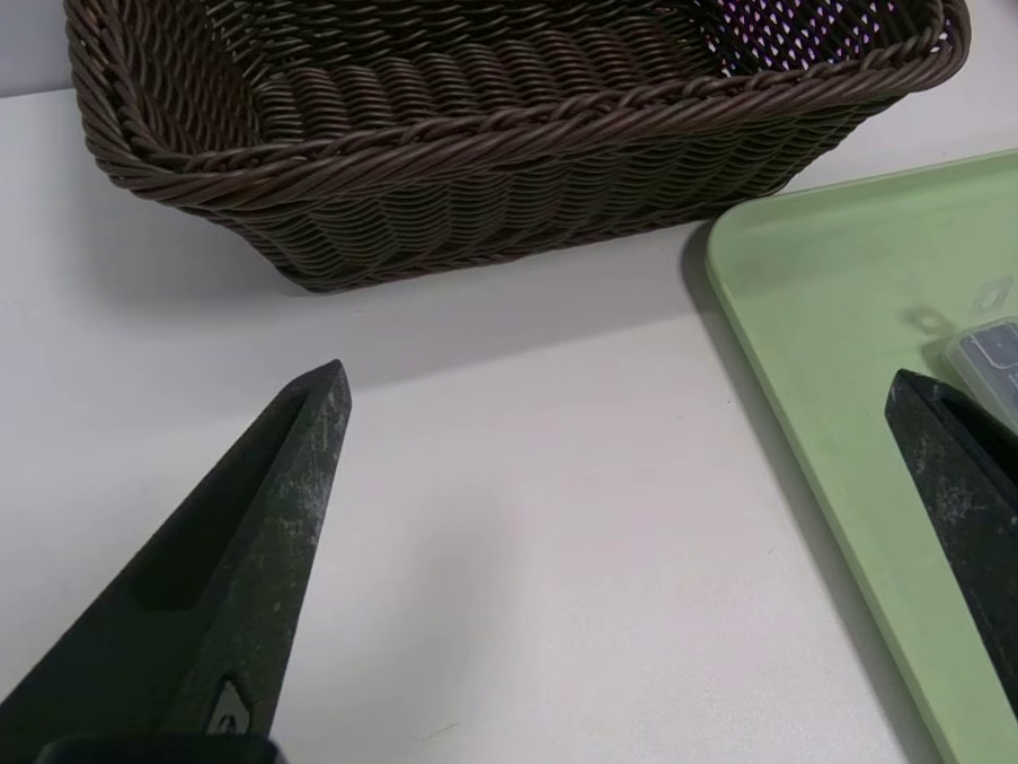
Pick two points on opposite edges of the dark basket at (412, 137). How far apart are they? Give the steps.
True size ≈ 26.7 cm
Edge pixels: (88, 145), (835, 145)
Size in pixels = 835 - 88 = 747 px
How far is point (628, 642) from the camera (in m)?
0.24
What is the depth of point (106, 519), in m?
0.26
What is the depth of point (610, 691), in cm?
23.7
